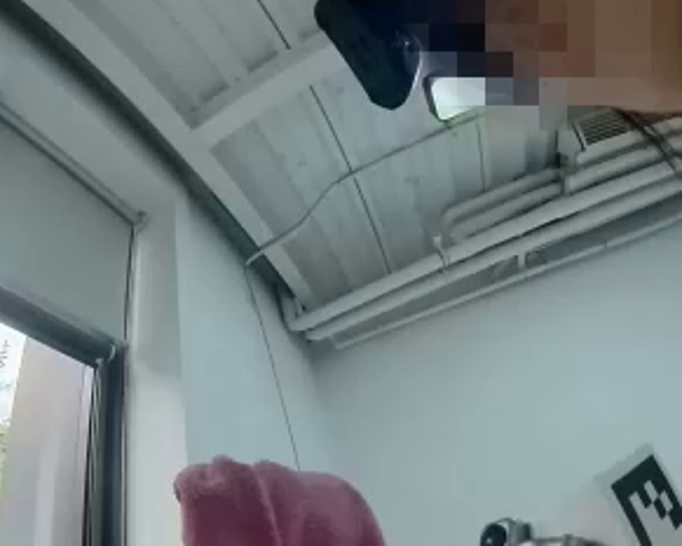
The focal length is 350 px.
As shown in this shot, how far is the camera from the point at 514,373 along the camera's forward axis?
2.145 metres

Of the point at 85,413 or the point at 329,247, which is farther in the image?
the point at 329,247

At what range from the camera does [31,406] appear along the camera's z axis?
3.332ft

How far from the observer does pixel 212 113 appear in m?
1.378

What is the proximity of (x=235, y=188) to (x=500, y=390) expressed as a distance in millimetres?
1826

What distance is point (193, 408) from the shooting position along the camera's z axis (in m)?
0.812

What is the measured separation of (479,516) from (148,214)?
2.228 metres

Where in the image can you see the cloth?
(275,521)

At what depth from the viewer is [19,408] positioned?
1.042 metres

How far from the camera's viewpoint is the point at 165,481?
2.156ft

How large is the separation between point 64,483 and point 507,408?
7.317 feet

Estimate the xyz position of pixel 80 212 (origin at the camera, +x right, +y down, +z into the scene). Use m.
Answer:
(-0.883, -0.278, 1.068)

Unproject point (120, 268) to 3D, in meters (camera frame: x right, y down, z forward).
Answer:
(-0.781, -0.058, 1.144)

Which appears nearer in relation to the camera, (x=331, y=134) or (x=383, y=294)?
(x=331, y=134)

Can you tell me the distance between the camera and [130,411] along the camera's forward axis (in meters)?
0.811

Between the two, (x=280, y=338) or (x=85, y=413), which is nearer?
(x=85, y=413)

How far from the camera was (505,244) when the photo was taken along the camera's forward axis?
2.272 metres

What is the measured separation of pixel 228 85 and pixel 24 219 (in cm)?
102.0
